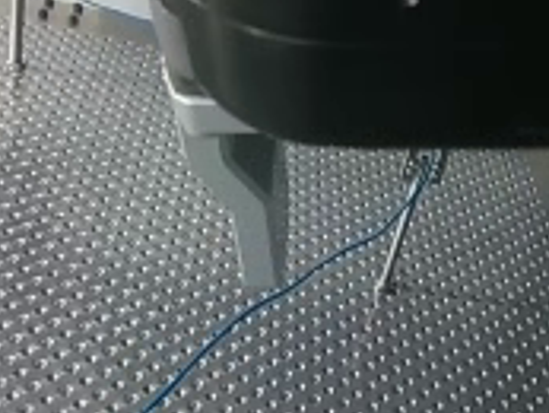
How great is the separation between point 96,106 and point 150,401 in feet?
1.220

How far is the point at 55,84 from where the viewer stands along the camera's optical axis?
3.049 feet

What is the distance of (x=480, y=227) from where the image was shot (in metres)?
0.870

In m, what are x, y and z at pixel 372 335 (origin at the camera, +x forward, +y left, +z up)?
(0.720, -0.074, -0.097)

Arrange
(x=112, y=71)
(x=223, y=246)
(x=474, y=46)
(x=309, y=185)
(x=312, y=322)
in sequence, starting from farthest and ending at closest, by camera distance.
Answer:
1. (x=112, y=71)
2. (x=309, y=185)
3. (x=223, y=246)
4. (x=312, y=322)
5. (x=474, y=46)

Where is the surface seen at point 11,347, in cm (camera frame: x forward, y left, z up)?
(64.5, 16.9, -9.2)

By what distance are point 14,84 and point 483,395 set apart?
513mm

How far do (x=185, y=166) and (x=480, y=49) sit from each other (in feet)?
2.543

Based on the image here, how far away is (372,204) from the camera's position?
34.05 inches

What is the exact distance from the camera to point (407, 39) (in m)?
0.089

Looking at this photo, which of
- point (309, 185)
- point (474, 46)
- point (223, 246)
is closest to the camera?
point (474, 46)

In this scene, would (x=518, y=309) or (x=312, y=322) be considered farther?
(x=518, y=309)

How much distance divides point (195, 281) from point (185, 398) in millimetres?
120

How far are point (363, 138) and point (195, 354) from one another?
23.00 inches

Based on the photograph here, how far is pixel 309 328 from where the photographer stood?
712mm

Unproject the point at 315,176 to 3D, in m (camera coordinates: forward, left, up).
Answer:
(0.886, -0.038, 0.028)

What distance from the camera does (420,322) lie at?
29.23 inches

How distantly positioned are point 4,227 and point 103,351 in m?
0.146

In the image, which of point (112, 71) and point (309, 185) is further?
point (112, 71)

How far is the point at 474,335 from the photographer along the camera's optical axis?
29.22 inches

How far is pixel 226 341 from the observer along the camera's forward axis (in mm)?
685

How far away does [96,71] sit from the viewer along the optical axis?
96.4 centimetres

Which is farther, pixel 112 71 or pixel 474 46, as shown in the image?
pixel 112 71
